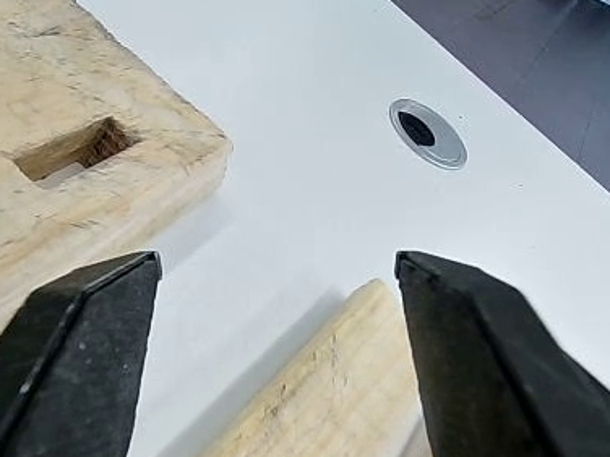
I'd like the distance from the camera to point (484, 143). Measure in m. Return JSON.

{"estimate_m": 0.348}

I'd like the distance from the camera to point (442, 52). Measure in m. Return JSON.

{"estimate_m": 0.407}

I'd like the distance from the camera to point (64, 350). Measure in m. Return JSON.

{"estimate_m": 0.063}

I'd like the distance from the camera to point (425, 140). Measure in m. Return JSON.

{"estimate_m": 0.310}

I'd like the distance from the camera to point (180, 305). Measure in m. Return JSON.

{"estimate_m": 0.164}

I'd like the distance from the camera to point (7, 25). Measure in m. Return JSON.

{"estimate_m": 0.159}

